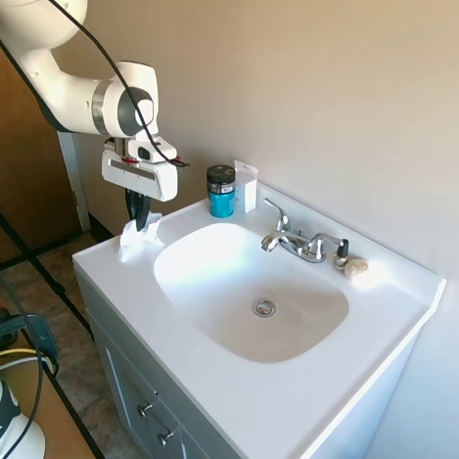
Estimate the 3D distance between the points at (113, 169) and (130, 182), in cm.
5.9
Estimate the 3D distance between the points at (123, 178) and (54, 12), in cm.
41.1
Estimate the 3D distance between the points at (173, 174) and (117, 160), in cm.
14.2
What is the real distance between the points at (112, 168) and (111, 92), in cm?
23.3
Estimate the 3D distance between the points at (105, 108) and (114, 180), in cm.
23.7
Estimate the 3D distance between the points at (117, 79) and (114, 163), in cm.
21.7
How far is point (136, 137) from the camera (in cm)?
75.2
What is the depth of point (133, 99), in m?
0.654
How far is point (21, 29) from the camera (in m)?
0.463
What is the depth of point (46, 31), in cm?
46.4
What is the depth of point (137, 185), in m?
0.807
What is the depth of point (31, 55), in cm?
54.0
